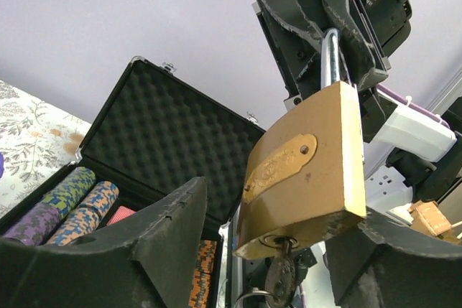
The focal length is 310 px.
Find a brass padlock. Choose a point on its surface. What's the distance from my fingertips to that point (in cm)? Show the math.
Where the fingertips would meet: pixel (260, 185), depth ≈ 14.9 cm
Brass padlock: pixel (302, 204), depth ≈ 9.8 cm
Forward = object depth - fingertip depth = 9.8 - 14.9 = -5.1 cm
Right of the fingertips ≈ 1.4 cm
Down from the fingertips ≈ 0.0 cm
Distance = √(forward² + right² + down²) = √((-5.1)² + 1.4² + 0.0²) = 5.3 cm
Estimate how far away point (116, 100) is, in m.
0.54
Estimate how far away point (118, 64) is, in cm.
68.2
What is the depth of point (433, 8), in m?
0.69
